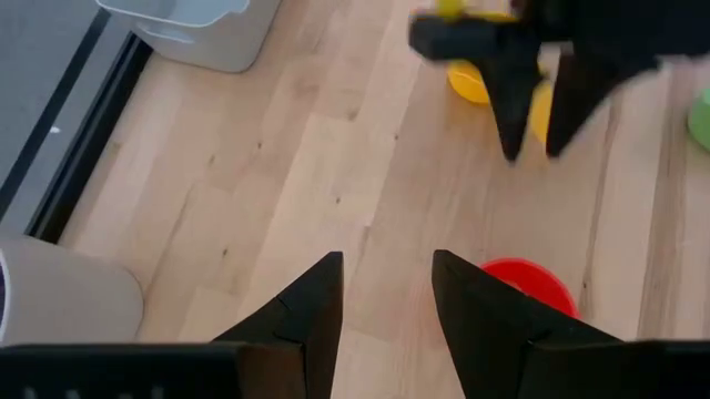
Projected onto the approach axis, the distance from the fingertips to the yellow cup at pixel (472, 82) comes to 25 cm.
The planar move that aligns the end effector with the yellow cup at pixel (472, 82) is 9 cm right and 5 cm up.
